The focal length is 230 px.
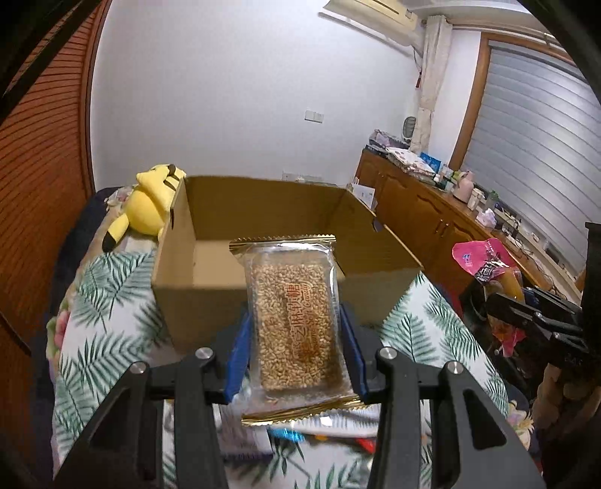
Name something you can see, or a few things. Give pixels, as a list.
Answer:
- clear sesame bar pack [293,324]

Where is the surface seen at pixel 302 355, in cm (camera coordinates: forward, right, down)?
(10.2, 0.2, 5.0)

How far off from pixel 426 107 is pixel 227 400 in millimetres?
2334

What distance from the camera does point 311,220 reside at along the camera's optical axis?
0.457m

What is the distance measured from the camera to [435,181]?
1.536 metres

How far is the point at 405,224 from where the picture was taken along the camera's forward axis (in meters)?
1.681

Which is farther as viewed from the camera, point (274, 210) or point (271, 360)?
point (274, 210)

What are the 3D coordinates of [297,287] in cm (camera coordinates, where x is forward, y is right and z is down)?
(11.8, -0.1, 1.9)

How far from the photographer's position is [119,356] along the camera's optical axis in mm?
196

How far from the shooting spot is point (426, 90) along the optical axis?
148.1cm

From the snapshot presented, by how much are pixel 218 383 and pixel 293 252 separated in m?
0.081

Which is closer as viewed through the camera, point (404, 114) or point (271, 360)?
point (271, 360)

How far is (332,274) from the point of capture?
12.7cm

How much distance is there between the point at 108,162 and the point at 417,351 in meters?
2.303

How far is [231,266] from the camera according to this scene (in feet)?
1.235

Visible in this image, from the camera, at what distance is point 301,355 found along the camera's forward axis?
10.2 centimetres

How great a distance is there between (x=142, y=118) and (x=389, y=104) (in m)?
2.258

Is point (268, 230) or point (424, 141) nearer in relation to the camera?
point (268, 230)
